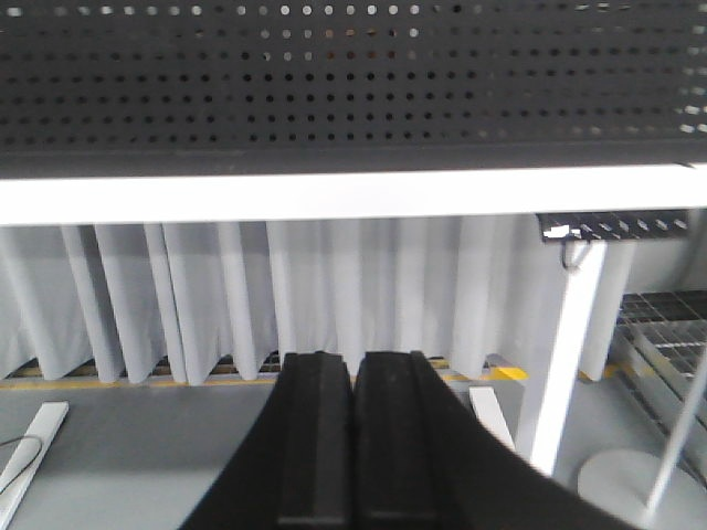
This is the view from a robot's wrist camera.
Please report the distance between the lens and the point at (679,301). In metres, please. 1.58 metres
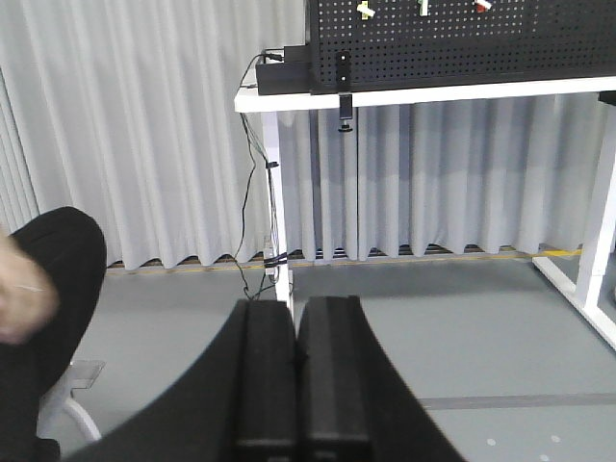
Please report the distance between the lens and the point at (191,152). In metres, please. 1.85 metres
